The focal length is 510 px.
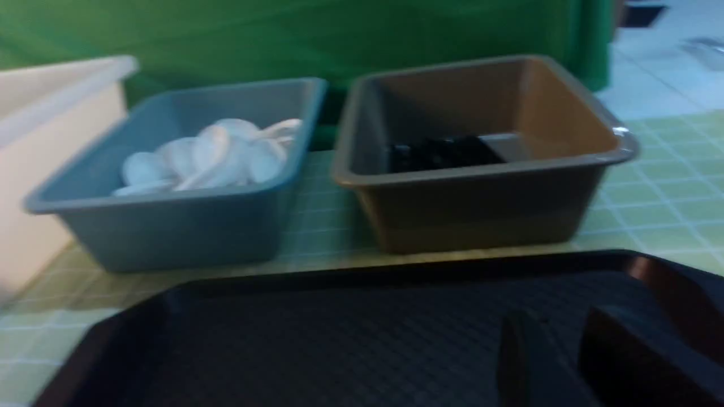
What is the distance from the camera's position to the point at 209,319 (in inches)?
14.37

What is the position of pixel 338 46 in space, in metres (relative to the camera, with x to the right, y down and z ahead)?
(-0.037, -0.187, 0.577)

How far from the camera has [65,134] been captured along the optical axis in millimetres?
487

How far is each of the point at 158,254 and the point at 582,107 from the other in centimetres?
35.9

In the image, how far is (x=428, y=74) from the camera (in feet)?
1.764

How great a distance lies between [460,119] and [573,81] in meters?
0.135

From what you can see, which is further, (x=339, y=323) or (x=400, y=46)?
(x=400, y=46)

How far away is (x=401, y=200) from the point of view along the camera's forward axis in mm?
353

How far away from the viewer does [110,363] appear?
33.5 cm

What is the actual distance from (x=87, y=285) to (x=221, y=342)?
167 mm

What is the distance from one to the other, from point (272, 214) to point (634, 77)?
505 mm

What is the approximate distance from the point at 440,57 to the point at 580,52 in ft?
0.519

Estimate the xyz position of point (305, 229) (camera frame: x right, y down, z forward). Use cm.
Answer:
(-6.0, 1.5, 46.3)

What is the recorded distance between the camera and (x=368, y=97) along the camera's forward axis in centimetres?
53.8

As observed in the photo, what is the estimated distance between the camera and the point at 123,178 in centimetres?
50.3

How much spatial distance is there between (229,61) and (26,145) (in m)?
0.244

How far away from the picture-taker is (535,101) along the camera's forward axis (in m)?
0.527

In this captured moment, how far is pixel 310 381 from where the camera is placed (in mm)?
299

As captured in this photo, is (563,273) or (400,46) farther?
(400,46)

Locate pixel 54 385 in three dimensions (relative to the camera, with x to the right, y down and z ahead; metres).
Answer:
(-0.197, 0.107, 0.319)

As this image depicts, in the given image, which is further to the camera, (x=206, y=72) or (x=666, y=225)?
(x=206, y=72)
